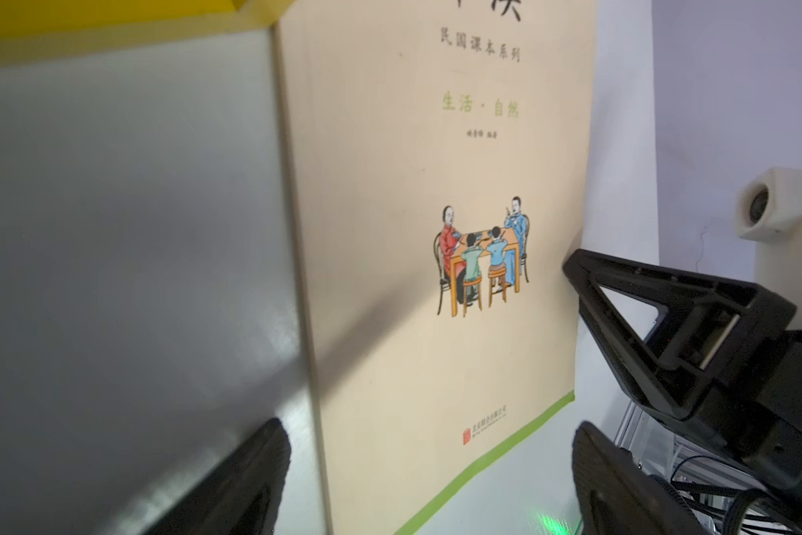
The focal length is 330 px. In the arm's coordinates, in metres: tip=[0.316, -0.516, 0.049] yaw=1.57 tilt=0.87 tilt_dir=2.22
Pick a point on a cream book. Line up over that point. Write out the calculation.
Cream book: pixel (435, 49)
Where the gripper would land: (381, 404)
Error right in the picture: about 0.012 m
Error up in the picture: about 0.112 m
Picture right, in the arm's axes = (cos(yaw), sin(yaw)) = (cos(1.57), sin(1.57)) = (0.001, 1.000)
Picture up, in the arm's axes = (-sin(yaw), cos(yaw)) = (-1.000, 0.001)
Move = error right * picture right + error up * picture up = 0.012 * (0.001, 1.000) + 0.112 * (-1.000, 0.001) = (-0.112, 0.012) m
New position = tip + move = (0.316, -0.516) + (-0.112, 0.012) = (0.204, -0.504) m
Length of the move = sqrt((-0.112)^2 + 0.012^2) = 0.113 m
Lined up already (within 0.02 m)? 0.113 >= 0.02, so no
